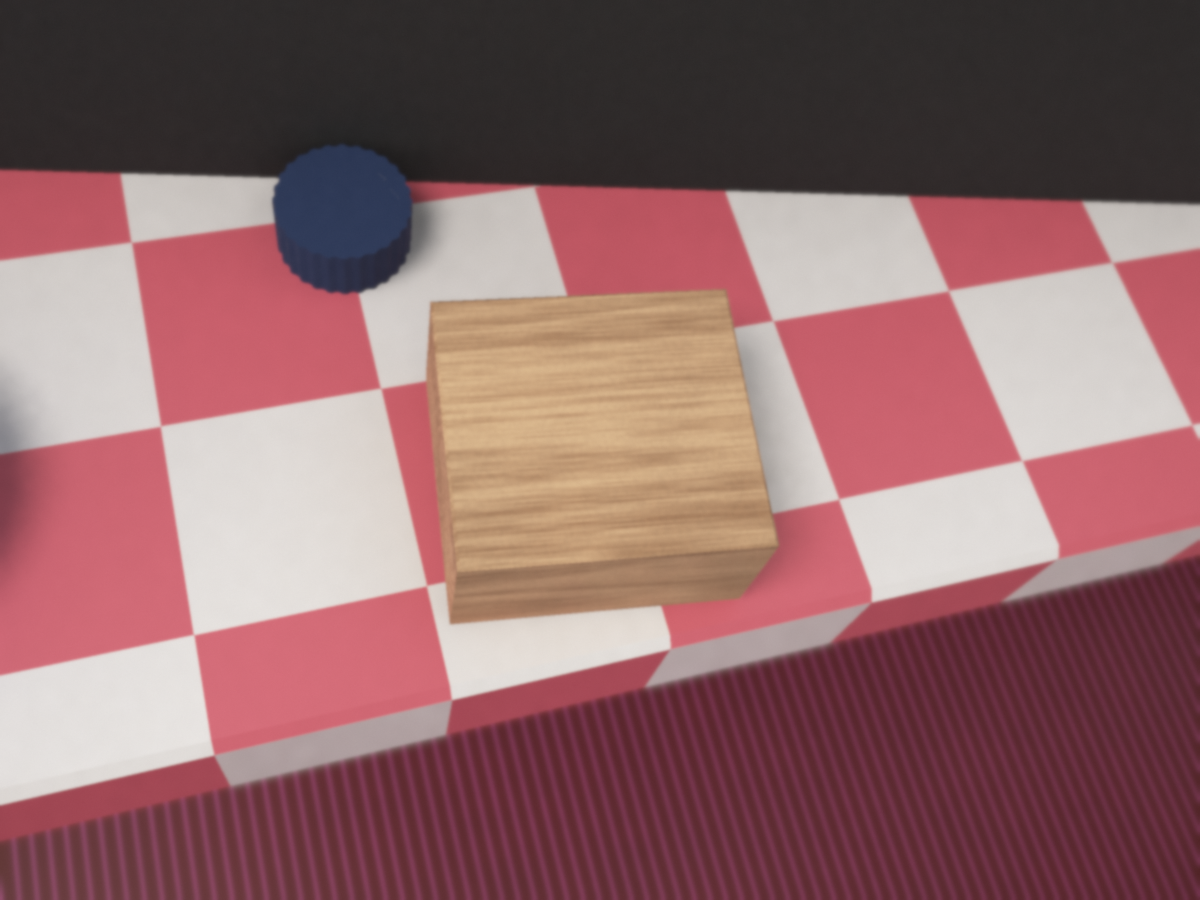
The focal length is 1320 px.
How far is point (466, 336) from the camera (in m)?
0.216
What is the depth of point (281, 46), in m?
0.223
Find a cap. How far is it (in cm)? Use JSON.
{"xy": [343, 219], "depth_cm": 24.0}
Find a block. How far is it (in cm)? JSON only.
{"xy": [593, 454], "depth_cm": 21.0}
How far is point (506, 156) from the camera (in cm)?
25.5
